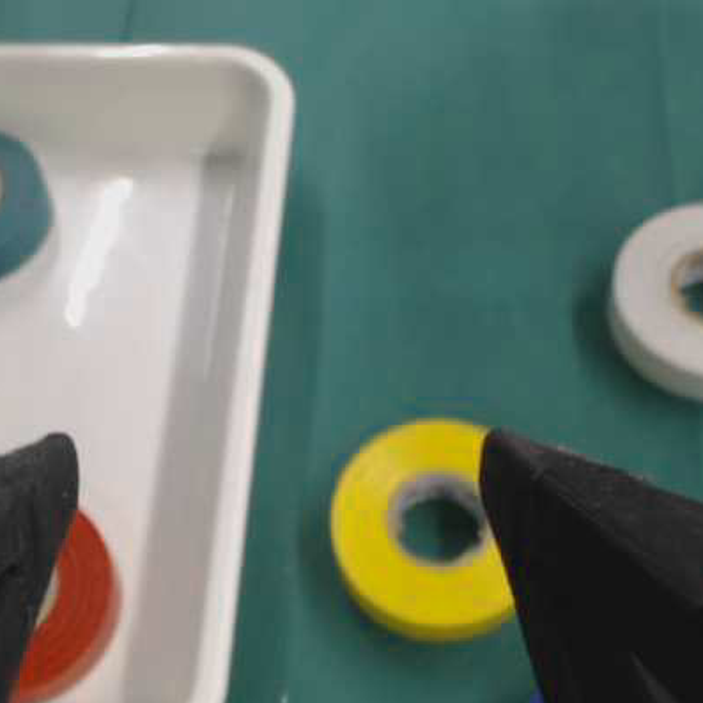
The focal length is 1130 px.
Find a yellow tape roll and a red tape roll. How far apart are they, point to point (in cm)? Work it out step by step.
Yellow tape roll: pixel (429, 601), depth ≈ 37.0 cm
Red tape roll: pixel (71, 638), depth ≈ 37.1 cm
Difference in the image plane ≈ 11.8 cm
Depth difference = 37.1 − 37.0 = 0.1 cm
Straight-line distance = √(difference in the image plane² + depth difference²) = √(11.8² + 0.1²) = 11.8 cm
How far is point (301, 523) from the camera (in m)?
0.405
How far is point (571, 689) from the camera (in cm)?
13.1
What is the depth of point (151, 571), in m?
0.400
